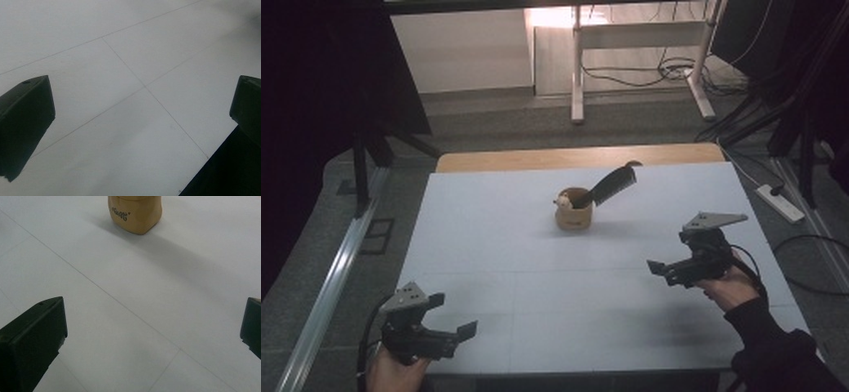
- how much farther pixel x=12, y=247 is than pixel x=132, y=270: 58 mm
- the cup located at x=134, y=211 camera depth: 244 mm
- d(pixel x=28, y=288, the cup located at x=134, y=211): 183 mm
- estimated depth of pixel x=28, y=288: 253 mm
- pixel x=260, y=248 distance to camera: 239 mm
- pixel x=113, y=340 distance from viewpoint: 199 mm
